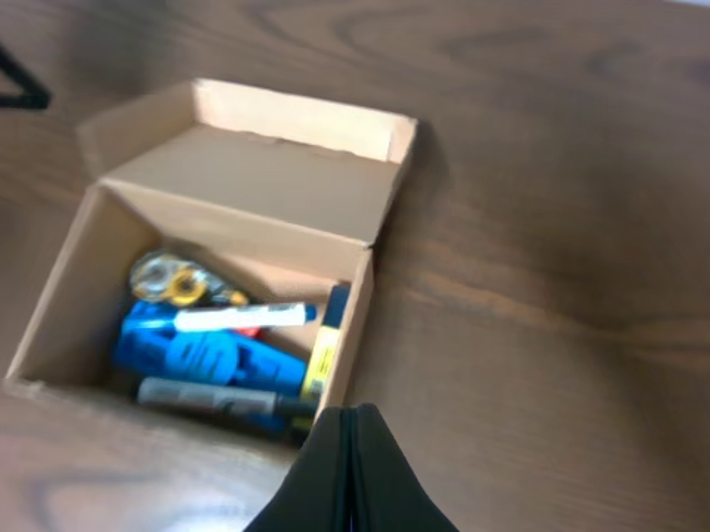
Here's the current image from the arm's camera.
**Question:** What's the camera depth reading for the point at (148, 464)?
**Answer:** From the viewpoint of this photo, the point at (148, 464) is 14.1 inches away.

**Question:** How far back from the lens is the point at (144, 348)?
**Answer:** From the viewpoint of this photo, the point at (144, 348) is 14.1 inches away.

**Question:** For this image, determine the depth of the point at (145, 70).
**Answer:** The point at (145, 70) has a depth from the camera of 18.3 inches.

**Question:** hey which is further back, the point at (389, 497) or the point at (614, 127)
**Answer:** Measured from the camera, the farther of the point at (389, 497) and the point at (614, 127) is the point at (614, 127).

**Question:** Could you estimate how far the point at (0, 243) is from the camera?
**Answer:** The point at (0, 243) appears at a camera distance of 16.5 inches.

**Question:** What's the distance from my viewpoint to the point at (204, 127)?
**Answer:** The image puts the point at (204, 127) at a depth of 16.6 inches.

